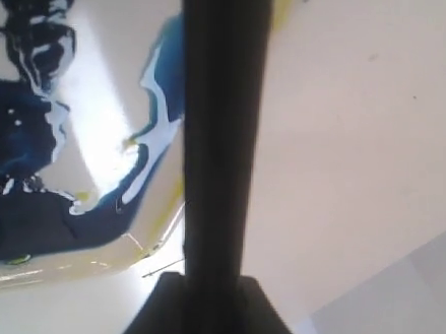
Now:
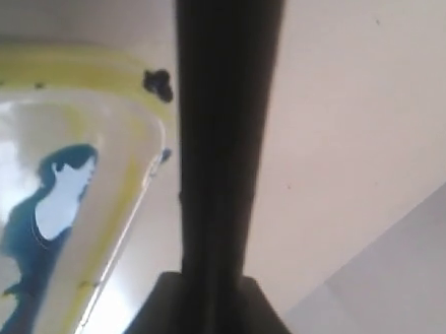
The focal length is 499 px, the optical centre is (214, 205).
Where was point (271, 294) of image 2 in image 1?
[358, 249]
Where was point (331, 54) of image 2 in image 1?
out of view
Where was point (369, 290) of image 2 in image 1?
out of view
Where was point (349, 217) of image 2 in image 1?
out of view
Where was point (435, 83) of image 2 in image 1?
out of view
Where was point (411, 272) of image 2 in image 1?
out of view
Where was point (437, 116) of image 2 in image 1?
out of view
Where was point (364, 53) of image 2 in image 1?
out of view
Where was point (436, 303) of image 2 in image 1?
out of view
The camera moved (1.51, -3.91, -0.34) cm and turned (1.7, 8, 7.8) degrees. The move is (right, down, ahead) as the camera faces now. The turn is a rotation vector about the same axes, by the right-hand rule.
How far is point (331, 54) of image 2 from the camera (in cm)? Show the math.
Same point in image 1: out of view, so can't triangulate
Depth by eye: about 15.0 cm
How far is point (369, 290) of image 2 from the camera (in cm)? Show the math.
Same point in image 1: out of view, so can't triangulate
Depth by eye: about 51.4 cm
